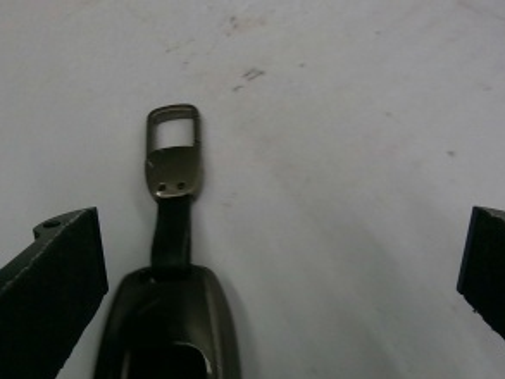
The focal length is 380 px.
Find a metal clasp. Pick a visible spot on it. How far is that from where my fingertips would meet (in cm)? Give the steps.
Where the fingertips would meet: pixel (270, 228), depth: about 11.2 cm
Metal clasp: pixel (173, 171), depth: about 13.1 cm
Forward = object depth - fingertip depth = 13.1 - 11.2 = 1.9 cm
Right of the fingertips: about -3.2 cm
Down from the fingertips: about -1.9 cm
Total distance = sqrt(forward^2 + right^2 + down^2) = sqrt(1.9^2 + (-3.2)^2 + (-1.9)^2) = 4.2 cm
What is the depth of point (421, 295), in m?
0.116
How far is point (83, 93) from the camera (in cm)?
16.0
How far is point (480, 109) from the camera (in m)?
0.143
